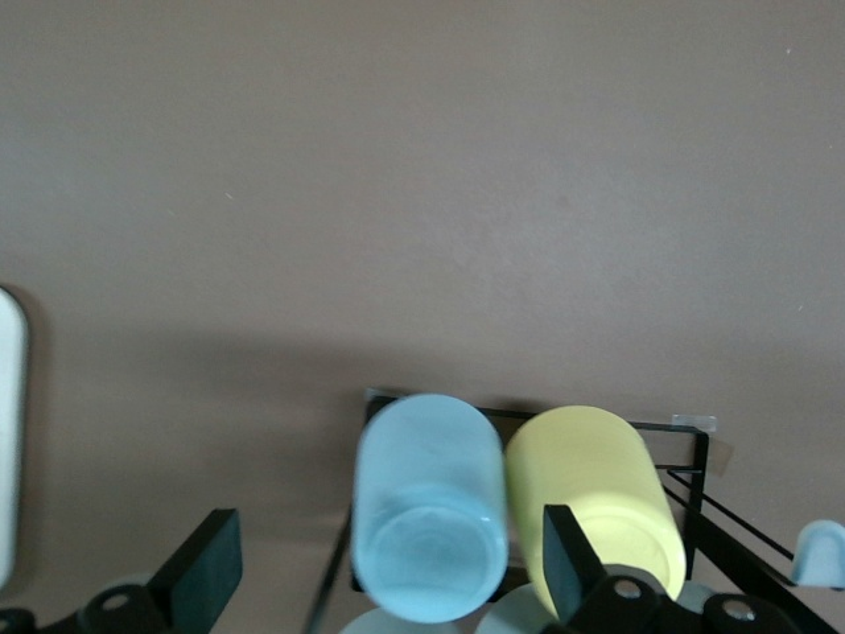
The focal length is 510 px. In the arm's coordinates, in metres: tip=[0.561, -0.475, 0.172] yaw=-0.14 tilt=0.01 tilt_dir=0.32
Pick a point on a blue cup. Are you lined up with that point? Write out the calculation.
Blue cup: at (432, 506)
Going straight down, the gripper lands at: (397, 489)
Error right in the picture ~ 0.013 m
Error up in the picture ~ -0.004 m
Picture right, in the arm's axes = (cos(yaw), sin(yaw)) = (cos(-0.14), sin(-0.14)) = (0.990, -0.140)
Picture up, in the arm's axes = (-sin(yaw), cos(yaw)) = (0.140, 0.990)
Move = error right * picture right + error up * picture up = 0.013 * (0.990, -0.140) + (-0.004) * (0.140, 0.990) = (0.012, -0.006) m
Goal = tip + move = (0.561, -0.475) + (0.012, -0.006) = (0.573, -0.481) m
Length of the move = sqrt(0.012**2 + (-0.006)**2) = 0.013 m
Lined up (within 0.02 m)? 0.013 < 0.02, so yes
